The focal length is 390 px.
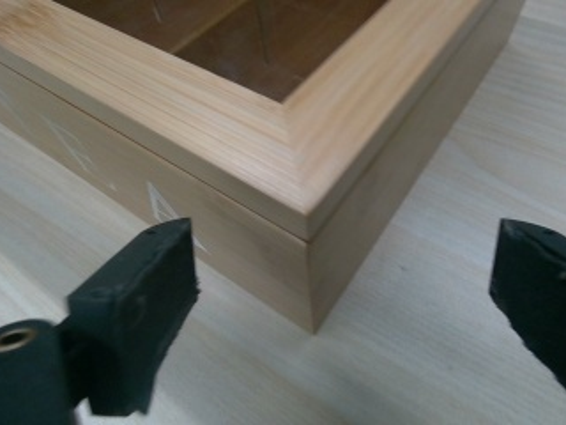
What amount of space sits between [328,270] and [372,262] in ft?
0.172

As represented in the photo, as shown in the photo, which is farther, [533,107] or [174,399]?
[533,107]

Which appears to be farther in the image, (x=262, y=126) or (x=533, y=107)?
(x=533, y=107)

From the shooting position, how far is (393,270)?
162 mm

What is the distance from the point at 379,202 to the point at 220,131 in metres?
0.066

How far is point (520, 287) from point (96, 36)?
0.139 meters

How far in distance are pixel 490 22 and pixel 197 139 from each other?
0.468 feet

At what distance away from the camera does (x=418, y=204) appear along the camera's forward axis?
0.179m

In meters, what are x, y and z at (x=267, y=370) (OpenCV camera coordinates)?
(-0.005, 0.060, 0.145)

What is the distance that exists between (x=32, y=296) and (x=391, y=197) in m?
0.157

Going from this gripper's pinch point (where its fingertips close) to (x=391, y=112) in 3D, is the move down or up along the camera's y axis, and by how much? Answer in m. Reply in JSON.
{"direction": "up", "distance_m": 0.033}

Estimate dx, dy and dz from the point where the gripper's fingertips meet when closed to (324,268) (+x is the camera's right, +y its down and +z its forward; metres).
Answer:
(-0.004, 0.010, 0.004)

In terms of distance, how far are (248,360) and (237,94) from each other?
98 millimetres

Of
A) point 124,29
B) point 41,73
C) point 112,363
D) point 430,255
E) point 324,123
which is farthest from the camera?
point 124,29

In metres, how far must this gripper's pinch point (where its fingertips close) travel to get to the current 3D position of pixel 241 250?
0.034

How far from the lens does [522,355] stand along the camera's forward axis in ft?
0.458

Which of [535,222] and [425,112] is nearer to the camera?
[425,112]

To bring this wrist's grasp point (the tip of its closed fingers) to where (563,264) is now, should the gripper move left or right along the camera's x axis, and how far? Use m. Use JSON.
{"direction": "right", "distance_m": 0.036}

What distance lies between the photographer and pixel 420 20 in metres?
0.121

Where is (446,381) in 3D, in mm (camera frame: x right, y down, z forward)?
(60, 62, 137)

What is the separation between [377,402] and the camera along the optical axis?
0.136 m

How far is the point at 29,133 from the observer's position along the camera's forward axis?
20.2cm

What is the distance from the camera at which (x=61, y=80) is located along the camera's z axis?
4.53 inches

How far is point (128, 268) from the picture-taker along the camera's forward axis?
71mm

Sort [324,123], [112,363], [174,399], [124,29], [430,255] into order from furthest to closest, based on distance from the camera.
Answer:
[124,29], [430,255], [174,399], [324,123], [112,363]

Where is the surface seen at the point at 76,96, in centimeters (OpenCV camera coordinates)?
(-6.0, -3.4, 11.7)

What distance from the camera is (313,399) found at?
0.139m
